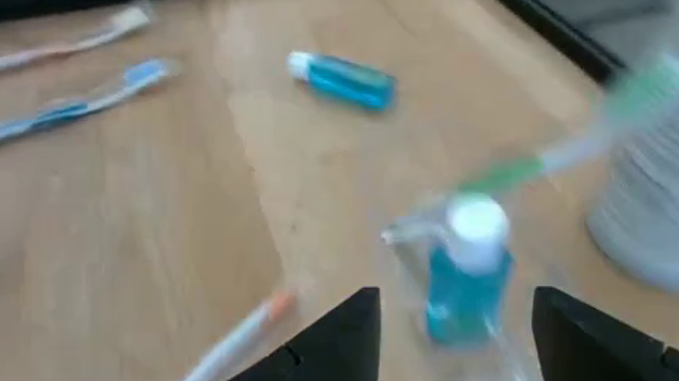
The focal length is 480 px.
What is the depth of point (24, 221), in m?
0.297
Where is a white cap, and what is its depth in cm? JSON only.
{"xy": [475, 235], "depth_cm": 17.5}
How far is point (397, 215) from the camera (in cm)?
30.8
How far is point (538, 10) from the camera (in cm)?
46.3
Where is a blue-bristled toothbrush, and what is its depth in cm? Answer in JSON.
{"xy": [154, 70], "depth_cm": 39.6}
